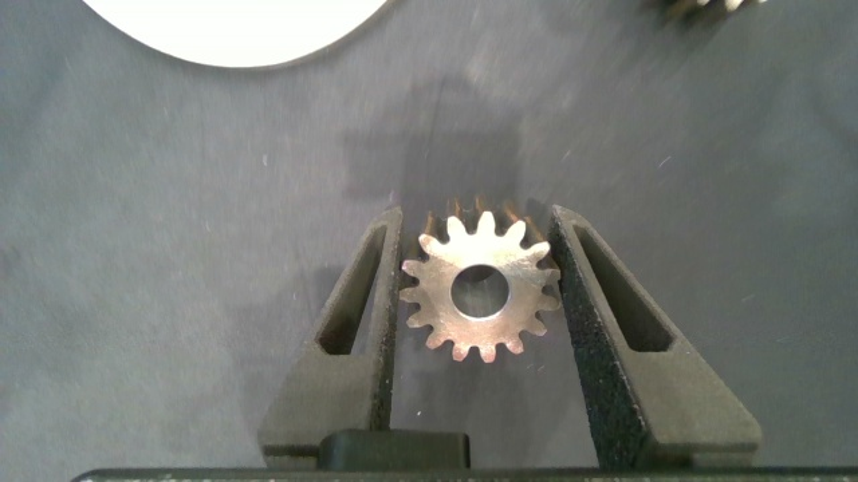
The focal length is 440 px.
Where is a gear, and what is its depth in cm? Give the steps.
Location: (489, 253)
Endpoints: (413, 286), (543, 286)
Apparent size = 543 - 413 = 130 px
True size ≈ 3.2 cm
Distance from the camera = focal length · true size / apparent size = 440 · 3.2 / 130 = 10.8 cm
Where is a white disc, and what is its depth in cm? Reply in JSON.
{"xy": [212, 32], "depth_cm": 13.7}
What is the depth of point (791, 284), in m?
0.156
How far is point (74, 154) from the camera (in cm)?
15.6
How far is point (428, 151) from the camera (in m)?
0.151
